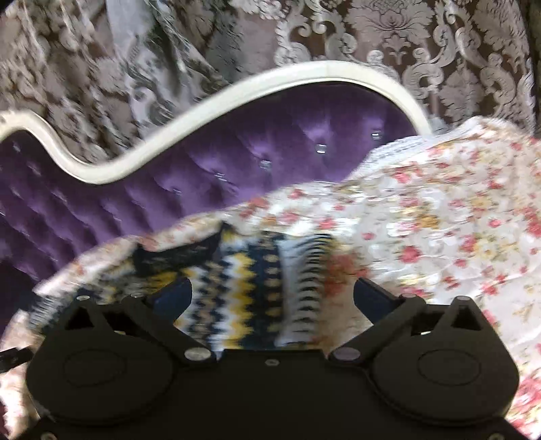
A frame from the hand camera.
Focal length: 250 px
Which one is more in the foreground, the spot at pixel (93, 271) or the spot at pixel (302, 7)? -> The spot at pixel (302, 7) sits closer.
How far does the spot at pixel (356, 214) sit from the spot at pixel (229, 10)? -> 37.7 cm or so.
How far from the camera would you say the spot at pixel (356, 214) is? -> It's roughly 29.1 cm from the lens.
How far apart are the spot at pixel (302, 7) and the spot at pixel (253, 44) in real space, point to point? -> Somewhere around 10.8 cm.
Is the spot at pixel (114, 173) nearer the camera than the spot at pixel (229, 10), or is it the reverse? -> That's the spot at pixel (229, 10).
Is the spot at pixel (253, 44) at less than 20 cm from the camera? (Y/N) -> N
